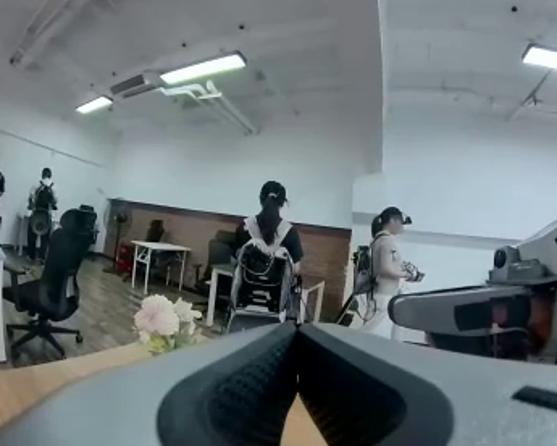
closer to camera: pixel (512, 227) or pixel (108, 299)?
pixel (512, 227)

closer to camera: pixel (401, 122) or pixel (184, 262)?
pixel (401, 122)

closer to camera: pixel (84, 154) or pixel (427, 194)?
pixel (427, 194)

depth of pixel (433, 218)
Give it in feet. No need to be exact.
9 ft

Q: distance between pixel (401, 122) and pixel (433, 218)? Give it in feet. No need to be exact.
4 ft

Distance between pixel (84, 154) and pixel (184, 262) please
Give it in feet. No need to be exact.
11 ft

